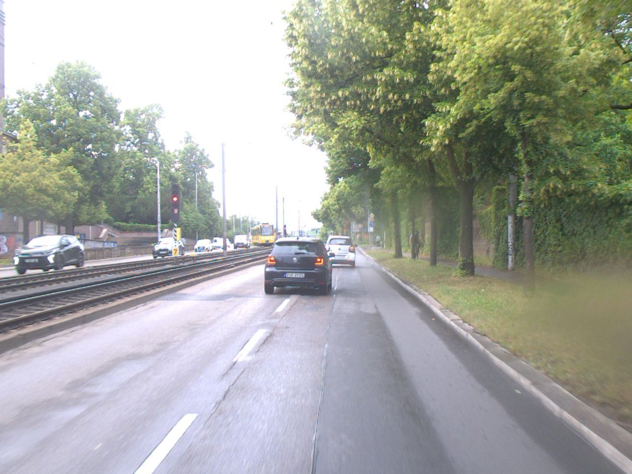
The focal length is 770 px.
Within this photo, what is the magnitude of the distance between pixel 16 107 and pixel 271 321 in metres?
57.7

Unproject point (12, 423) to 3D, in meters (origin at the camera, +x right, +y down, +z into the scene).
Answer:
(-2.49, 1.45, 6.47)

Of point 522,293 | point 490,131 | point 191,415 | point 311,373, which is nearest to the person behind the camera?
point 191,415

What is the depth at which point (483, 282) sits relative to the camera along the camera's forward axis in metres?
20.5

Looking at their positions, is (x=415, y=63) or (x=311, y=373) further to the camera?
(x=415, y=63)

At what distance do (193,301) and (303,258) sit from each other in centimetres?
317

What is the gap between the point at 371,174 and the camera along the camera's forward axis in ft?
146

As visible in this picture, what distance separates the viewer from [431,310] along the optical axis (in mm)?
15482

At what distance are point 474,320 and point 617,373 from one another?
5.20 m

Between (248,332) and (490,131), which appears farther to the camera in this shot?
(490,131)

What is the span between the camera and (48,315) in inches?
567

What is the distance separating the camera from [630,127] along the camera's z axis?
5121cm

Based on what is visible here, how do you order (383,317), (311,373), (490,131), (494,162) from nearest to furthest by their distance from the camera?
(311,373), (383,317), (490,131), (494,162)

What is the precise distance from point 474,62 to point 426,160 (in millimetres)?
13300

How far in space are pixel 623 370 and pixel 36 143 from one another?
5299 cm

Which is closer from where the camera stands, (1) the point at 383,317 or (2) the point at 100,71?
(1) the point at 383,317

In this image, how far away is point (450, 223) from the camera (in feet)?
146

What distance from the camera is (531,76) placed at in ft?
49.4

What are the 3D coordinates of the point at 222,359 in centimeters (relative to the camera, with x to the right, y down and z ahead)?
(-113, 141, 938)

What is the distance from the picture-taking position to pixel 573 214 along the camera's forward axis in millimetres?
22880

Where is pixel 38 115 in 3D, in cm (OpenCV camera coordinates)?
(-2259, -950, 6411)

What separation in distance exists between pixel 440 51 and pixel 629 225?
6.30 m

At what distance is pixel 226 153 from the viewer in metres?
52.3
